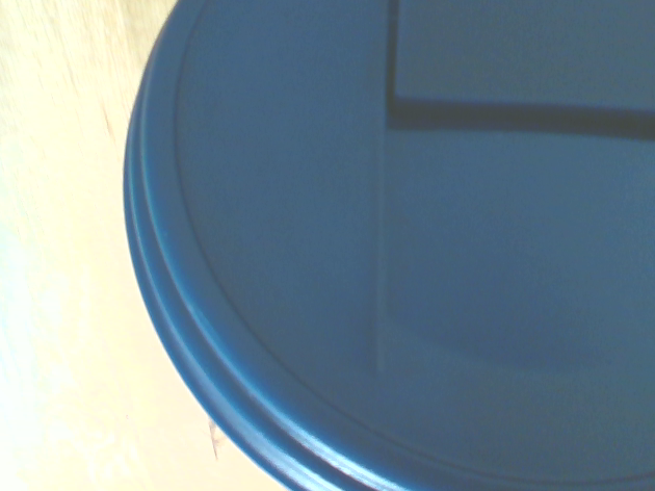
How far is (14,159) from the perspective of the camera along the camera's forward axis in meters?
0.357

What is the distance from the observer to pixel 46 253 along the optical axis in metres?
0.393

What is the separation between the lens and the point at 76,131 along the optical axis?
1.154 feet

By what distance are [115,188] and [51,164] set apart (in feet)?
0.120

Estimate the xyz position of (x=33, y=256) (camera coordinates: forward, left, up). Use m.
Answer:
(0.393, 0.182, -0.007)

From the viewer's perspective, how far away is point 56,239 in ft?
1.275

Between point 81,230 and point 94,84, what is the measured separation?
9.4cm

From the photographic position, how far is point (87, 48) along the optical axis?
12.91 inches

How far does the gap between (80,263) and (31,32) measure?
143mm

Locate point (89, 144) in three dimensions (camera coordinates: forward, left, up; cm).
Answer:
(35.7, 13.3, 5.7)

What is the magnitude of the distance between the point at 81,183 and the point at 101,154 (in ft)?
0.076

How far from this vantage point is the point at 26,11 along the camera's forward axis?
0.314 meters

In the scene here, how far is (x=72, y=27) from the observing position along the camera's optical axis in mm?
321

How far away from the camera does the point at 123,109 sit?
0.347m

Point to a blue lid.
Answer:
(413,257)
